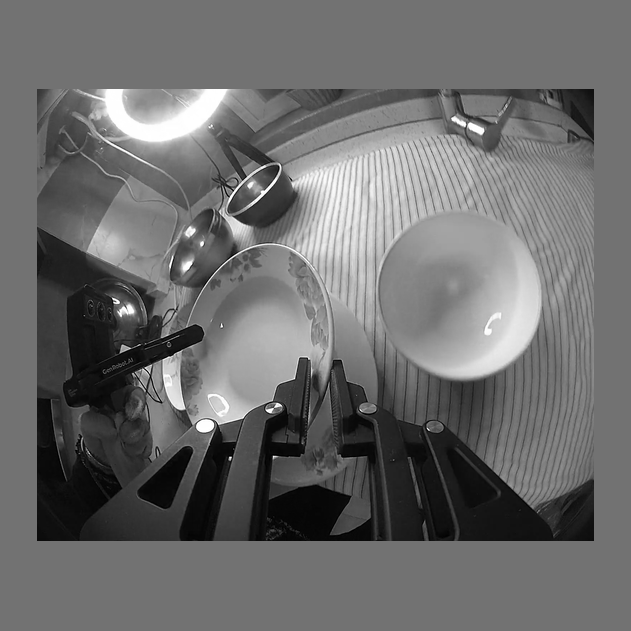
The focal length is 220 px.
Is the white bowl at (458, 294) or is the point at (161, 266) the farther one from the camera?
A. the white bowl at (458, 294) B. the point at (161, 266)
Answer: B.
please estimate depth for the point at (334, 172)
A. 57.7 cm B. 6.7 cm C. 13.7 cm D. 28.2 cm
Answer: D.
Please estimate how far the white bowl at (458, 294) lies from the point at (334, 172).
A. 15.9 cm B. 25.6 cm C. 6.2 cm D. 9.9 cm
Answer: B.
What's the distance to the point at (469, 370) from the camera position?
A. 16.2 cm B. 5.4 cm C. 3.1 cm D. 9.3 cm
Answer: D.
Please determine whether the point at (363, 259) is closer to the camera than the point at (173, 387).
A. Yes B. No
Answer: A.
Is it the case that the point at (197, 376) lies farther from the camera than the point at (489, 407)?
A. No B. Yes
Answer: B.
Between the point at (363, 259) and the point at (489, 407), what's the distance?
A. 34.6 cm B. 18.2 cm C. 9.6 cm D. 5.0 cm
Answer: B.
